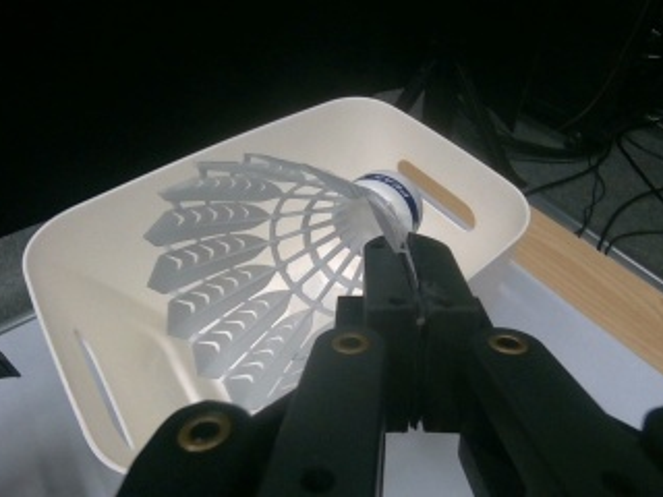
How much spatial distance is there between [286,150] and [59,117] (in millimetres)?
1007

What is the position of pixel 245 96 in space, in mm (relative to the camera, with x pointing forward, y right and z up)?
(1342, -251, 449)

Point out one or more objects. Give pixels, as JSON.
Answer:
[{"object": "white shuttlecock", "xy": [262, 272]}]

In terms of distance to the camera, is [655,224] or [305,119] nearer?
[305,119]

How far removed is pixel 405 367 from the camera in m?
0.077

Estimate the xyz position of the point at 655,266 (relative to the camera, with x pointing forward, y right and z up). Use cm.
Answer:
(120.4, 90.9, -5.0)

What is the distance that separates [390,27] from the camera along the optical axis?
1.463 m

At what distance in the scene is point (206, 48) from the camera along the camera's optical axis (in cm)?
119.5

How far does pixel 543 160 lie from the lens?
1.527 metres

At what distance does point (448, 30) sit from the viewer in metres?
1.339

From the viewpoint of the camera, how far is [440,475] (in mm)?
302

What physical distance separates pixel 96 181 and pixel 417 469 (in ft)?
4.033

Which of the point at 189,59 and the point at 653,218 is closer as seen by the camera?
the point at 189,59

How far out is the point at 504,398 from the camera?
5.7 cm

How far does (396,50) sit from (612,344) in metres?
1.393

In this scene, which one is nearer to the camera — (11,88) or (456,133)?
(11,88)

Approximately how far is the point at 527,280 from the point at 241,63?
1114 millimetres

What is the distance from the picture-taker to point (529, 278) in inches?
16.02
